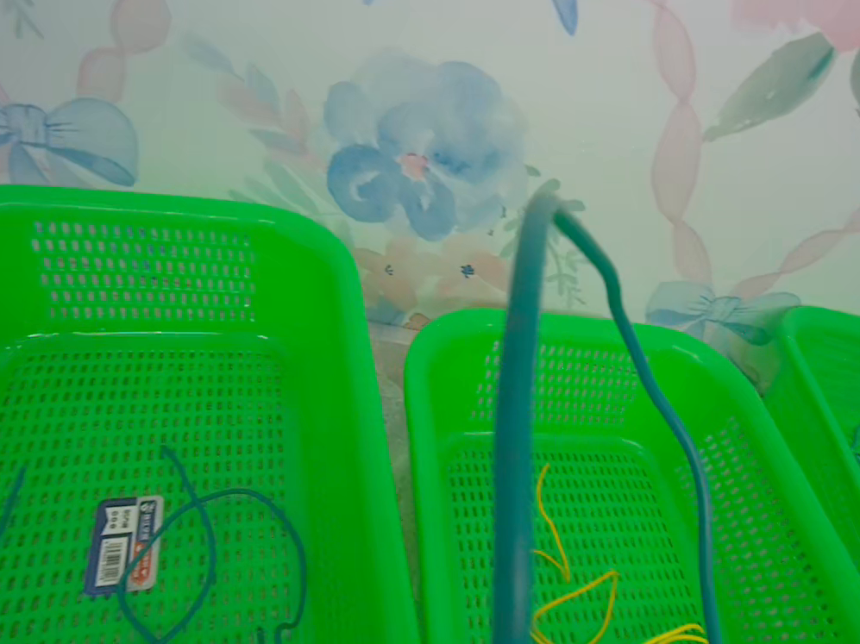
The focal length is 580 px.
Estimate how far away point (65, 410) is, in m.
0.38
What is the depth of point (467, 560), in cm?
38.1
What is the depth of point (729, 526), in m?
0.41
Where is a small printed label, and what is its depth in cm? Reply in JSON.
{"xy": [127, 520], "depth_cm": 34.1}
